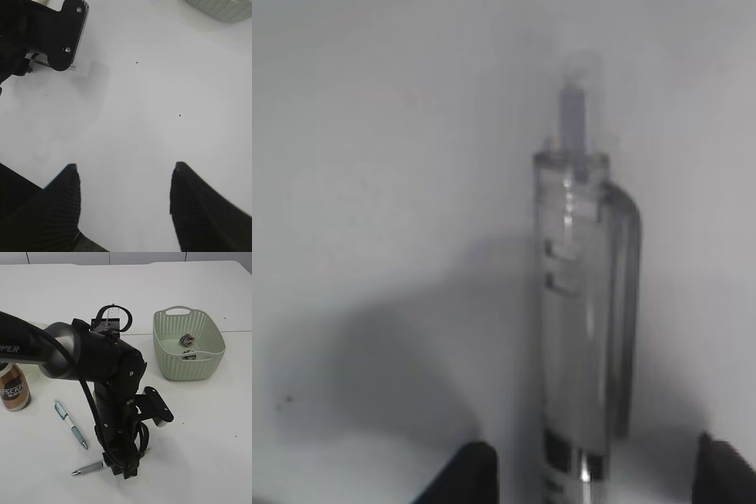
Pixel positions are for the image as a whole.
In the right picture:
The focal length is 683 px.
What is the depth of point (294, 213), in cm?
10.1
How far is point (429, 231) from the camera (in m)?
0.103
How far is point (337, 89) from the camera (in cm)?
9.5
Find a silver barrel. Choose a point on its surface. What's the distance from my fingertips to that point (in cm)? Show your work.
Where the fingertips would meet: pixel (597, 490), depth ≈ 12.0 cm
Silver barrel: pixel (581, 418), depth ≈ 10.8 cm
Forward = object depth - fingertip depth = 10.8 - 12.0 = -1.2 cm
Right of the fingertips ≈ -0.3 cm
Down from the fingertips ≈ -1.5 cm
Distance = √(forward² + right² + down²) = √((-1.2)² + (-0.3)² + (-1.5)²) = 1.9 cm
